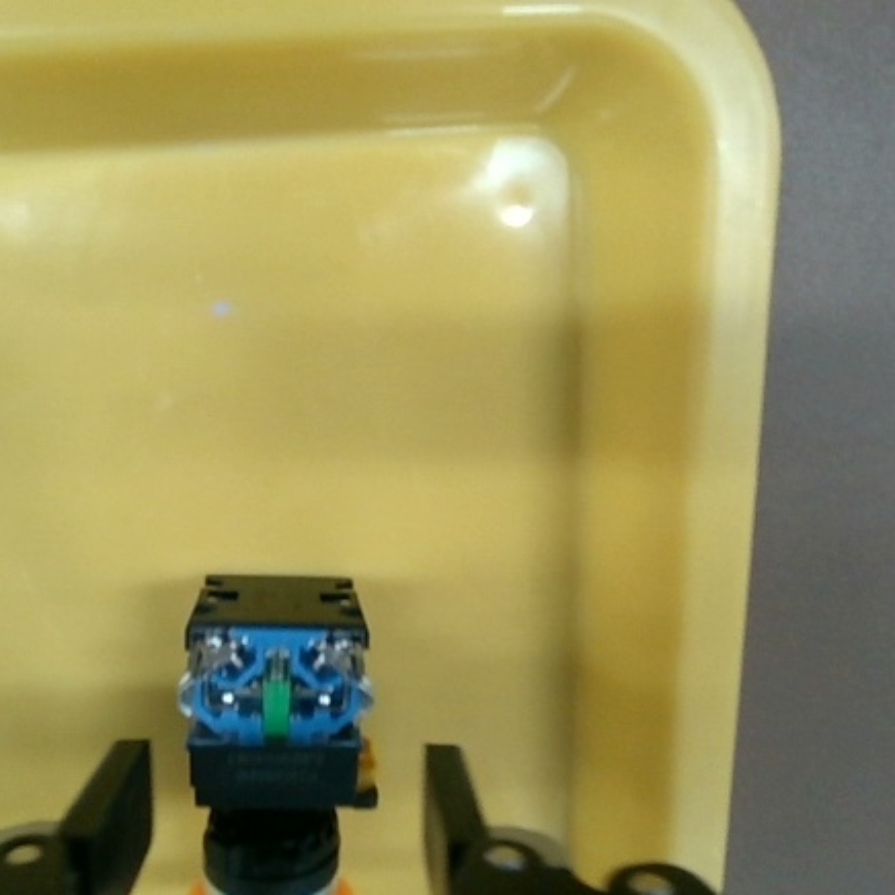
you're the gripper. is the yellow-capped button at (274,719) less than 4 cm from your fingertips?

yes

